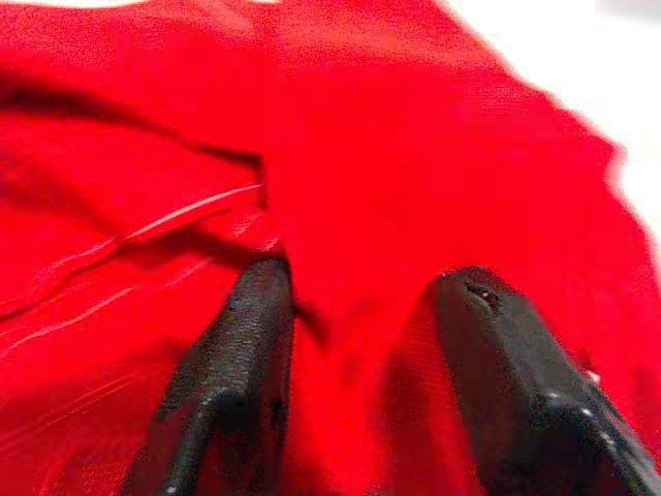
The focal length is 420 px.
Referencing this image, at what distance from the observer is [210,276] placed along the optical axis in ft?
0.314

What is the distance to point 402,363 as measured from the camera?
94 mm

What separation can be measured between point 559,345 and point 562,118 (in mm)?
85

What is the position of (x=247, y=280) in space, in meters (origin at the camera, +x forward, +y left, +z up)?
(0.082, 0.017, -0.006)

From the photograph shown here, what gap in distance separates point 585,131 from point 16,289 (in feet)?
0.503

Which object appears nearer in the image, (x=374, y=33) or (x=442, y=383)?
(x=442, y=383)

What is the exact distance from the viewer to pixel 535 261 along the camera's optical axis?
0.105m

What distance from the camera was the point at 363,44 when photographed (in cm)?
11.3

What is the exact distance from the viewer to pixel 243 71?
0.328 ft

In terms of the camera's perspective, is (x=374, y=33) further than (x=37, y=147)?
Yes

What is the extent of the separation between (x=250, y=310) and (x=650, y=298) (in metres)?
0.100

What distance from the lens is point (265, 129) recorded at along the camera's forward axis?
0.322 feet

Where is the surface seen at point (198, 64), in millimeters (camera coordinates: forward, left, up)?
(97, 31, 44)

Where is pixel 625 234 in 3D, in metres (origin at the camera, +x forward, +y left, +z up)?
(0.112, -0.080, 0.005)

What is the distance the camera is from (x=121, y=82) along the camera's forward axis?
0.295ft

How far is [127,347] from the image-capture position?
8.8 cm

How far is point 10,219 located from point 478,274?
106 millimetres

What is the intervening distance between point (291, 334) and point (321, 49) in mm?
73

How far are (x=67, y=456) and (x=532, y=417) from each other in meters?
0.084

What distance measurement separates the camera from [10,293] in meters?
0.090
